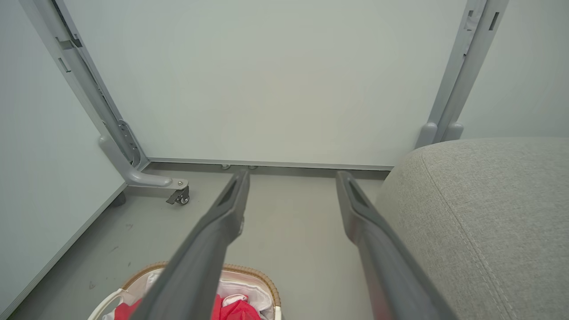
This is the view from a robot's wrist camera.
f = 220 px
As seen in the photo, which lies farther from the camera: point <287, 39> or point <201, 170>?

Point <201, 170>

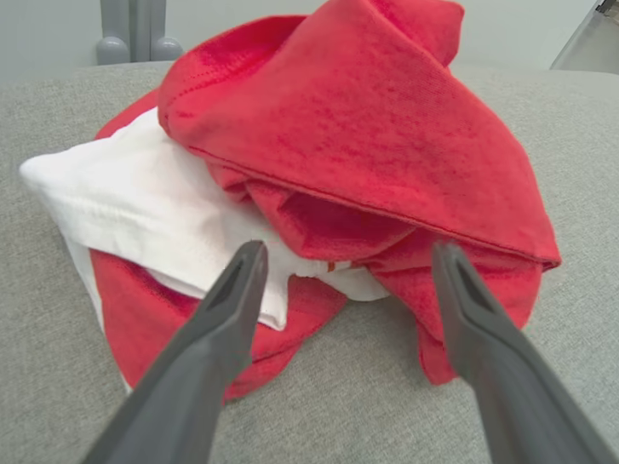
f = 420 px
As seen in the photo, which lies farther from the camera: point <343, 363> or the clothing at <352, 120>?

Point <343, 363>

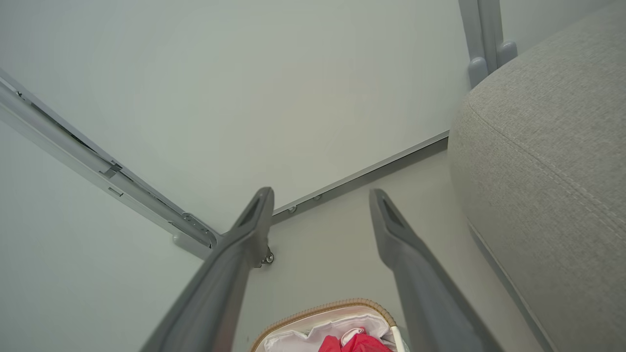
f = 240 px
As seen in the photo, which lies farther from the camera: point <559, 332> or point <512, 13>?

Point <512, 13>

